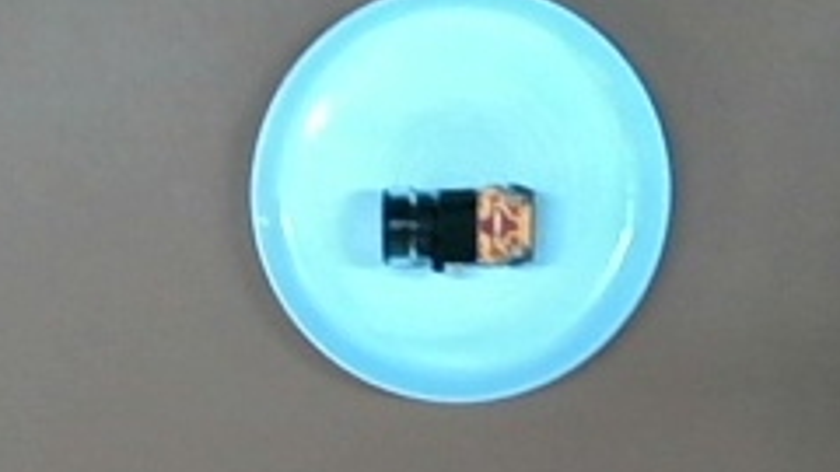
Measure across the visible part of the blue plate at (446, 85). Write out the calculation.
Physical size ≈ 18.6 cm
Edges: (253, 192), (670, 192)
Size in the image = 670 - 253 = 417 px
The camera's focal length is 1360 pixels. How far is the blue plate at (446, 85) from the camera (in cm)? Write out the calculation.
Distance from the camera = focal length × physical size / size in the image = 1360 × 18.6 / 417 = 60.7 cm
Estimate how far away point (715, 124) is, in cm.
61.1
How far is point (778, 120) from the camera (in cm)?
60.9
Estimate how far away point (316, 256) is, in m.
0.62
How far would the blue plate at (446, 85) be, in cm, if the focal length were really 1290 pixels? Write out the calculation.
Distance from the camera = focal length × physical size / size in the image = 1290 × 18.6 / 417 = 57.5 cm
